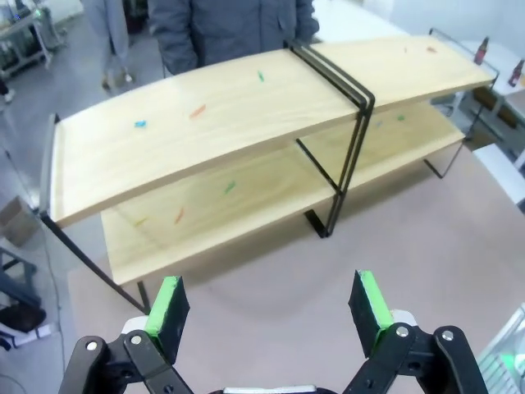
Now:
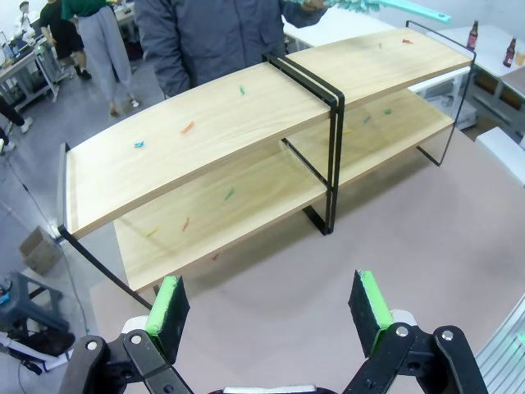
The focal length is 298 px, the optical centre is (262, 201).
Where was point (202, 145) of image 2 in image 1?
[214, 133]
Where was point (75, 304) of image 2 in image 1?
[49, 280]
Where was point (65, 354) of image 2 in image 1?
[35, 330]
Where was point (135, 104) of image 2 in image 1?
[128, 79]
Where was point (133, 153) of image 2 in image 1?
[133, 134]
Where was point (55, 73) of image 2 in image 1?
[51, 39]
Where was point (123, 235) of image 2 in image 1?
[109, 222]
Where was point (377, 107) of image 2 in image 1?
[390, 111]
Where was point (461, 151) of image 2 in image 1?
[464, 166]
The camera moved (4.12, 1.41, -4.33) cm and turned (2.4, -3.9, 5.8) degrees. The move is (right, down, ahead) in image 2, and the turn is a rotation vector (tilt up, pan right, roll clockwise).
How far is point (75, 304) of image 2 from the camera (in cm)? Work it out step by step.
Match in image 1: (49, 280)
Lens distortion: too large to triangulate
Depth ≈ 148.8 cm
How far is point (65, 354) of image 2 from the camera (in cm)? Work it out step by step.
Match in image 1: (35, 330)
Lens distortion: too large to triangulate
Depth ≈ 129.2 cm
